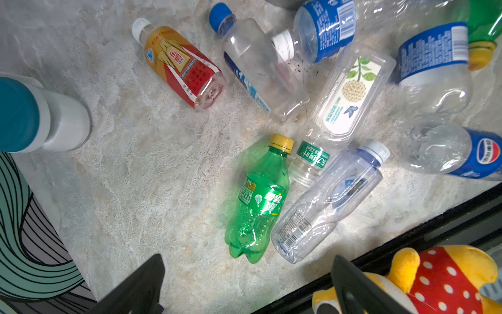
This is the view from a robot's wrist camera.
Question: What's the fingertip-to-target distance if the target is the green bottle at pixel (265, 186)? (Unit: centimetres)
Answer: 12.3 cm

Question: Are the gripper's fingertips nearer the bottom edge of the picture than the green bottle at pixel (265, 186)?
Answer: yes

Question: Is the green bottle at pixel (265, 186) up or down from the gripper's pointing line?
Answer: down

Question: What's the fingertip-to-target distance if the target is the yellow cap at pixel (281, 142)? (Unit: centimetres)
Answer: 15.5 cm

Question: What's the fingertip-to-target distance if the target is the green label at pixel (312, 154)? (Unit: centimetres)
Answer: 16.5 cm

